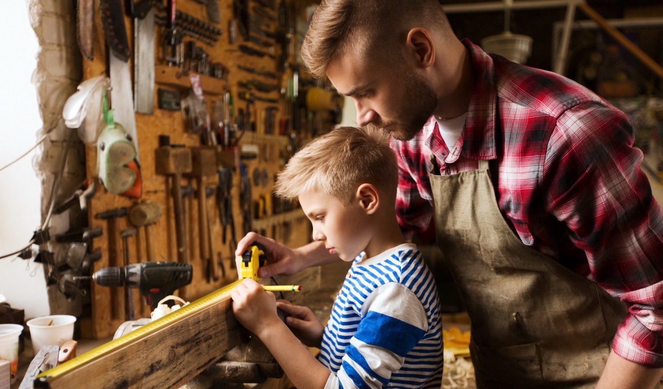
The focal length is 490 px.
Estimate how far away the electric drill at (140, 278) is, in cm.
174.8
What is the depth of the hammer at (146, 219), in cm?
281.1
